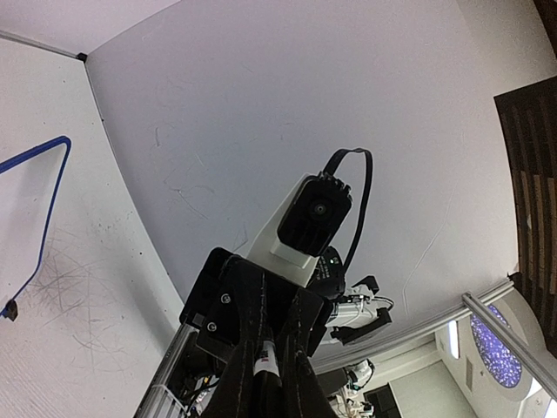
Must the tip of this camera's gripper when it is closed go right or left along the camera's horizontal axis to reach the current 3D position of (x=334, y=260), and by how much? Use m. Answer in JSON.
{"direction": "right", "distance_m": 0.064}

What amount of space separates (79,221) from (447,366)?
6.387 m

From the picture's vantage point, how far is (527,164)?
1814 mm

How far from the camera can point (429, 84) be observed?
610 millimetres

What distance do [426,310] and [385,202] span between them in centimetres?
35.9

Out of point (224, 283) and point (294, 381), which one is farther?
point (224, 283)

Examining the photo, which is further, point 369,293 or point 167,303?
point 167,303

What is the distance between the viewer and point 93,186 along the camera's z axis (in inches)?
20.67

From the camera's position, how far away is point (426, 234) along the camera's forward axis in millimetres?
690

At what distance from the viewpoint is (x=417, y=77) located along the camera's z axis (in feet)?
1.995

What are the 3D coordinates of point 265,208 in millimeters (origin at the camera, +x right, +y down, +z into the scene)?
(-14, 11, 693)

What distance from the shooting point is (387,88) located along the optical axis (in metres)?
0.619

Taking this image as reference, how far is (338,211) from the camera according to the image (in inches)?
7.52

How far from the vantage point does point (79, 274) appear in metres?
0.410

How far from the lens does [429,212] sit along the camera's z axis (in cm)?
67.7

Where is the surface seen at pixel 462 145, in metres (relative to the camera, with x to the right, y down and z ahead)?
(0.488, -0.147, 0.638)

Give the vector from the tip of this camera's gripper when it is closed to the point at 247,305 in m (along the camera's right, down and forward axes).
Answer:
(-0.013, 0.003, 0.061)

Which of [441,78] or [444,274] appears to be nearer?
[441,78]

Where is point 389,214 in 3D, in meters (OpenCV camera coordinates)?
(0.288, 0.026, 0.683)

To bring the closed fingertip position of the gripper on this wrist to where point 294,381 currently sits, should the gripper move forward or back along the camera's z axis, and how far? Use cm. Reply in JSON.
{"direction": "back", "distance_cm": 2.6}

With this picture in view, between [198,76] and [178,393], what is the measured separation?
69.3 cm

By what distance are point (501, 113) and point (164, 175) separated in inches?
104.69

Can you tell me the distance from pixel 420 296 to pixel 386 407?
18.670ft

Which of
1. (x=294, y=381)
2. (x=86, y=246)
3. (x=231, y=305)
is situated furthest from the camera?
(x=86, y=246)

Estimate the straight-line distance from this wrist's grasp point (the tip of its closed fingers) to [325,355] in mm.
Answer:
793

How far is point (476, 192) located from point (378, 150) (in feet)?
1.027

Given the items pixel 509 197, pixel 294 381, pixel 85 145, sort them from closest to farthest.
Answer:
pixel 294 381 < pixel 85 145 < pixel 509 197
